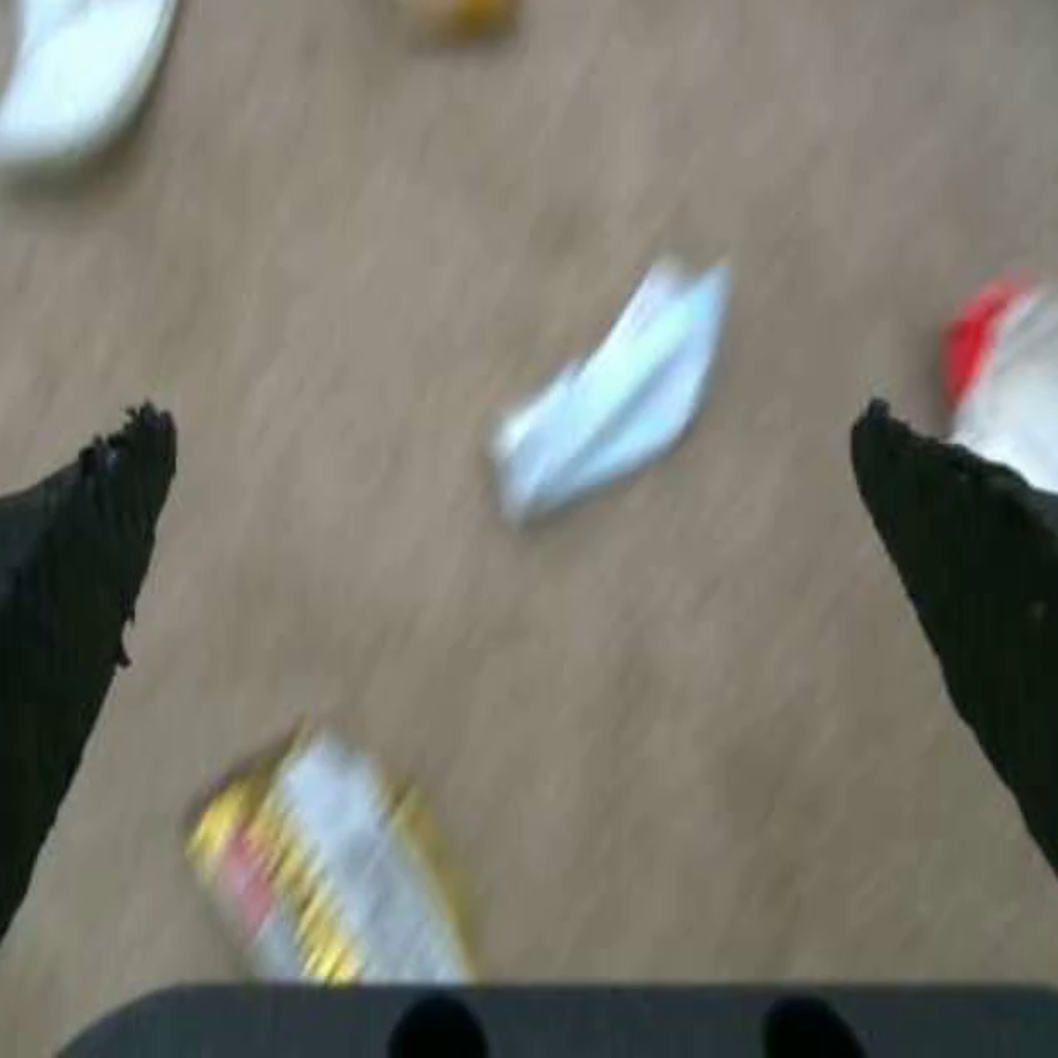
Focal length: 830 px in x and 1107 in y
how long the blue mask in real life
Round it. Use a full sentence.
From one end to the other, the blue mask is roughly 7 inches.

